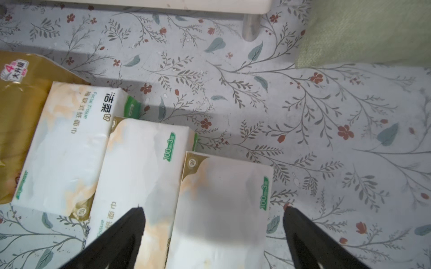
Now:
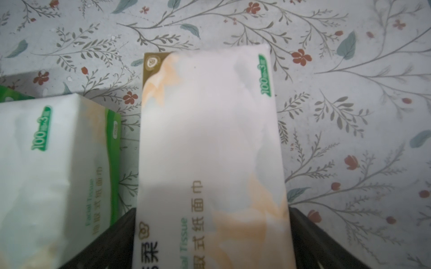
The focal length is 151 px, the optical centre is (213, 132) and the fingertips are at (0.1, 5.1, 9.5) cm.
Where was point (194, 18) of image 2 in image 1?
[266, 73]
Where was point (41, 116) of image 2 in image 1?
[169, 138]
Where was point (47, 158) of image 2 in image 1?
[170, 167]
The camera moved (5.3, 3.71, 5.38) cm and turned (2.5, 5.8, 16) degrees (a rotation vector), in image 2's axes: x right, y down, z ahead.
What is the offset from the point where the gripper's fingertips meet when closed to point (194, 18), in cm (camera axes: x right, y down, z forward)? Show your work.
Same point in image 1: (266, 73)
Lens distortion: small
Corrected for the turn = (266, 73) rotated by (-2.5, -5.8, -16) degrees = (232, 72)
Disparity in y = 72 - 18 = 54 px
Pixels from centre = 72 - 132 = -60 px
Depth = (focal length * move down - pixels from centre * move ahead) / disparity = (151 * 3.71 - (-60) * 5.38) / 54 = (560.21 - (-322.8)) / 54 = 883.01 / 54 = 16.4 cm
Right of the camera ~ -2.1 cm
Down from the camera ~ -11.6 cm
Offset = (right, down, depth) - fingertips = (-2.1, -11.6, 16.4) - (0.1, 5.1, 9.5) = (-2.2, -16.7, 6.9) cm
Would the fingertips close on that exact spot? no
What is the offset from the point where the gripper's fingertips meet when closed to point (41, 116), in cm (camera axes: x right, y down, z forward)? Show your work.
Same point in image 1: (169, 138)
Lens distortion: small
Corrected for the turn = (169, 138) rotated by (-2.5, -5.8, -16) degrees = (156, 159)
Disparity in x = 156 - 41 = 115 px
Pixels from centre = 156 - 213 = -57 px
Depth = (focal length * move right - pixels from centre * move ahead) / disparity = (151 * 5.3 - (-57) * 5.38) / 115 = (800.3 - (-306.66)) / 115 = 1106.96 / 115 = 9.6 cm
Right of the camera = (x - centre x) * depth / focal length = (41 - 213) * 9.6 / 151 = -10.9 cm
Down from the camera = (y - centre y) * depth / focal length = (116 - 132) * 9.6 / 151 = -1.0 cm
Offset = (right, down, depth) - fingertips = (-10.9, -1.0, 9.6) - (0.1, 5.1, 9.5) = (-11.0, -6.1, 0.1) cm
Would the fingertips close on that exact spot? no
